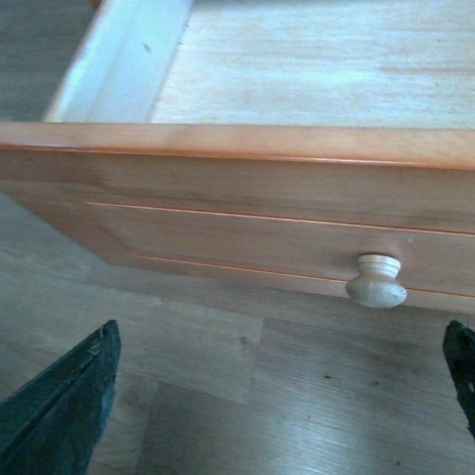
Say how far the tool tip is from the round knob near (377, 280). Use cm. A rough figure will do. Distance from the claw tips to the round knob near (377, 280) is estimated at 8 cm.
